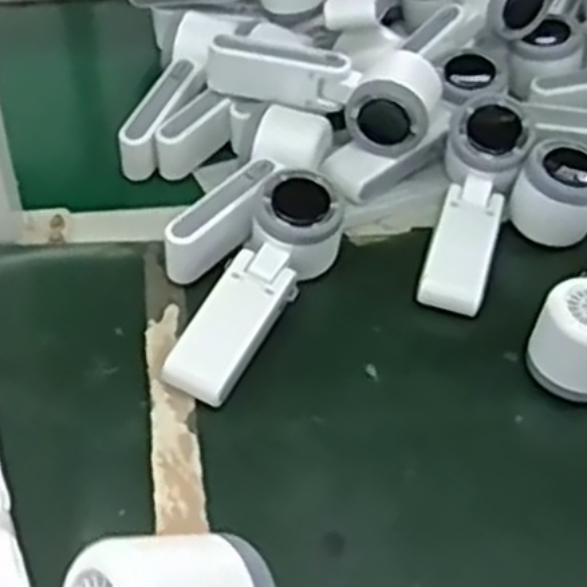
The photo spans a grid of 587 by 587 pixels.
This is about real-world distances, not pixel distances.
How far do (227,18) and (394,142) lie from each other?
0.595ft

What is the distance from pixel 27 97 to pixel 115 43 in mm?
126

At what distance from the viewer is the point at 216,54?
0.695 m

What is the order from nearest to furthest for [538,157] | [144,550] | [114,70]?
[144,550] → [538,157] → [114,70]

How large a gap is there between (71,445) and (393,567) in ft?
0.621

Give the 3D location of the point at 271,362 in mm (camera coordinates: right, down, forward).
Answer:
(-14, 42, 594)

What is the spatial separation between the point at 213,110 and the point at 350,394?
0.818 feet

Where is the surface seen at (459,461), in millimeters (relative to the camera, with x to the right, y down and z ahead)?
(95, 97, 563)

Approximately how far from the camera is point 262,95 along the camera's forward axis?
2.298ft

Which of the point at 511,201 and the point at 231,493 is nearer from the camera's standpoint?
the point at 231,493

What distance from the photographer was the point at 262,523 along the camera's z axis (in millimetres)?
523

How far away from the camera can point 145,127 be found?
689 mm

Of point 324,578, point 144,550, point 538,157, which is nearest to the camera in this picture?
point 144,550

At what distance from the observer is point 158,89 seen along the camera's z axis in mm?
716

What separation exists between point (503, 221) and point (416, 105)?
102 mm

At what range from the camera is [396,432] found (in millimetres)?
572

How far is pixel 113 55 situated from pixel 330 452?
29.63 inches

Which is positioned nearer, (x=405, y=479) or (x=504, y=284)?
(x=405, y=479)

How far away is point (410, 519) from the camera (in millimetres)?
537

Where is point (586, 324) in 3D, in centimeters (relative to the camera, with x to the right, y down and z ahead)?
(16.9, 1.8, 56.4)

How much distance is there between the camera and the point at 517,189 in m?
0.682

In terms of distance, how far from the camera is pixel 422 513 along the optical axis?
540 mm
